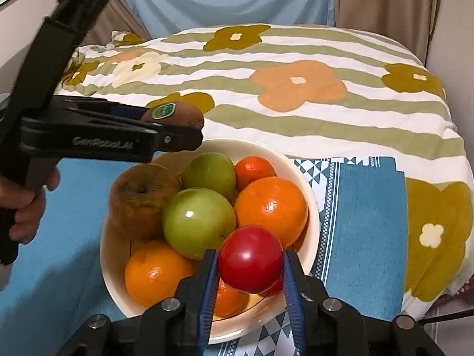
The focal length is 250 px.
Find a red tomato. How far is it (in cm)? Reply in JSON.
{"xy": [250, 258], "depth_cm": 10.9}
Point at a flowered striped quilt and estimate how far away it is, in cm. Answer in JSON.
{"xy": [309, 90], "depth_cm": 63.8}
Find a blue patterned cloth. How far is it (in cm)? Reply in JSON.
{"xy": [365, 211], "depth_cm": 21.6}
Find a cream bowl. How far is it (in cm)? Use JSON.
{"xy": [311, 202], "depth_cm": 19.6}
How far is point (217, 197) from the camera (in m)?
0.17
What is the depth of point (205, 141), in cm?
25.8
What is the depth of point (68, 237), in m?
0.25
